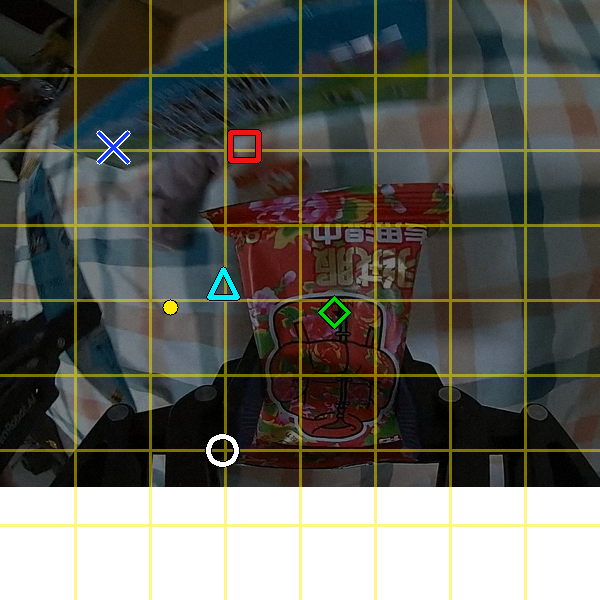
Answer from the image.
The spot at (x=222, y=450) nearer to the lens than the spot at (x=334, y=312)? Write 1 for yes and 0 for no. 1
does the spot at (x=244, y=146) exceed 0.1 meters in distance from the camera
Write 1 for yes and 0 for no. 1
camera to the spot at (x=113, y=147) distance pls 0.223 meters
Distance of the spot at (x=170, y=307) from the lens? 0.235 meters
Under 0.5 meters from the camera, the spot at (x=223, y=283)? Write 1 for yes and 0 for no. 1
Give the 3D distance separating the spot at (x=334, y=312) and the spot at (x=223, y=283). 0.148 meters
